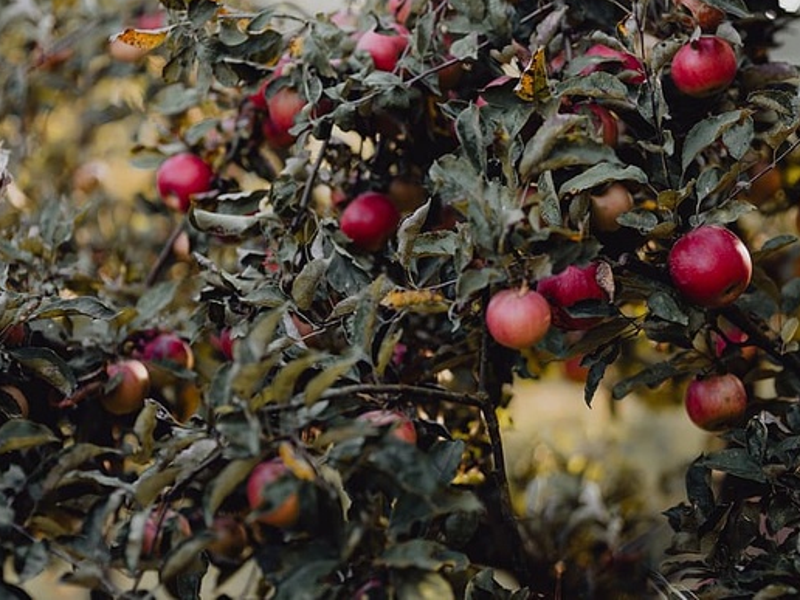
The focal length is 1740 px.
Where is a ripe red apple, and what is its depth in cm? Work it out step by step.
Pixel: (710, 265)
Edge pixels: (675, 244), (746, 289)
Size in the image = sqrt((746 - 675)^2 + (289 - 244)^2) = 84 px
Physical size ≈ 7.2 cm
Depth = focal length * physical size / size in the image = 1740 * 7.2 / 84 = 149.1 cm
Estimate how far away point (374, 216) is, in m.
1.731
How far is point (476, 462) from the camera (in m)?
1.868
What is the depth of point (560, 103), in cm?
148.7
